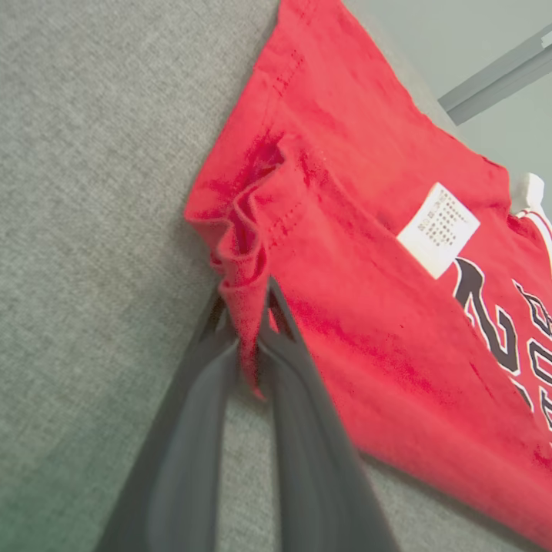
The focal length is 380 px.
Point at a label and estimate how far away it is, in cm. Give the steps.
Location: (438, 229)
Edge pixels: (416, 258), (459, 201)
Span in the image = √((459 - 416)² + (258 - 201)²) = 71 px
Physical span ≈ 2.9 cm
Distance = focal length × physical span / span in the image = 380 × 2.9 / 71 = 15.5 cm
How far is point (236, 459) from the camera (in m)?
0.106
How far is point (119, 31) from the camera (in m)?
0.120
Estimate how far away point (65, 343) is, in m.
0.089
